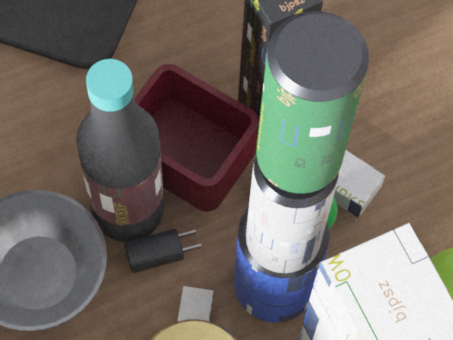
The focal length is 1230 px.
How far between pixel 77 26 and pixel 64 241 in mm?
197

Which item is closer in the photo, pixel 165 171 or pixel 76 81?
pixel 165 171

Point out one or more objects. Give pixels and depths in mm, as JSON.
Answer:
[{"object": "bowl", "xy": [47, 259], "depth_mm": 992}, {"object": "plug", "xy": [156, 250], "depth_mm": 979}]

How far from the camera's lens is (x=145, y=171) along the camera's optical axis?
2.914 feet

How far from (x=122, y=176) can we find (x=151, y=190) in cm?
5.8

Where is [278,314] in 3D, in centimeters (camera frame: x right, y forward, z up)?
(4.0, 95.3, -11.2)

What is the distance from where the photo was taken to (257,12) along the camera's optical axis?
879 millimetres

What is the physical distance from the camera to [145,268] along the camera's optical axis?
98.3cm

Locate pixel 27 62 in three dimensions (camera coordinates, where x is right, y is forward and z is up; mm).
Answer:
(-173, 1066, 93)

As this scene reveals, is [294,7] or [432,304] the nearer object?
[432,304]

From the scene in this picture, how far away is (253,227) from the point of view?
0.819 m

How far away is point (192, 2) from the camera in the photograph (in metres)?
1.093

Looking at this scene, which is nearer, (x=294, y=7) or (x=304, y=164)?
(x=304, y=164)

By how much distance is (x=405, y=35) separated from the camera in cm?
108.5

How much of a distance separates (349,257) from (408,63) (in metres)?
0.343

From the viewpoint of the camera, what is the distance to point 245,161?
3.330 ft

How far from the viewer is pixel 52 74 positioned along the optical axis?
3.485 feet

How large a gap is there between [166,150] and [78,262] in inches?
4.81
